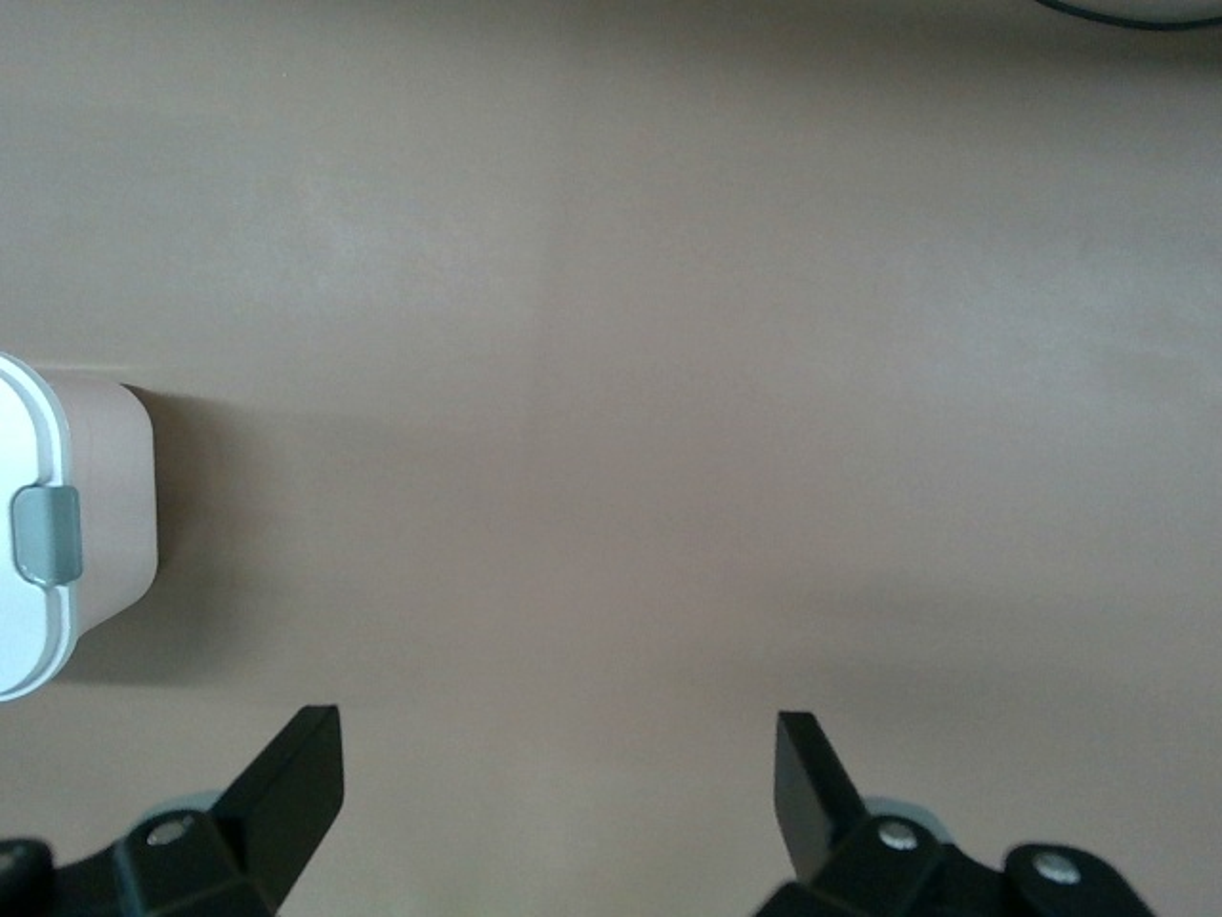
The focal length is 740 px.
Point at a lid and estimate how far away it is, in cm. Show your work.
Pixel: (41, 505)
Edges: (41, 379), (41, 684)
Size in pixels = 684 - 379 = 305 px
Physical size ≈ 20.6 cm
Distance from the camera = focal length * physical size / size in pixels = 740 * 20.6 / 305 = 50.0 cm
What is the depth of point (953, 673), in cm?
63.1
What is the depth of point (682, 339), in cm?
60.3
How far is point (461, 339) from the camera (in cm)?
60.6
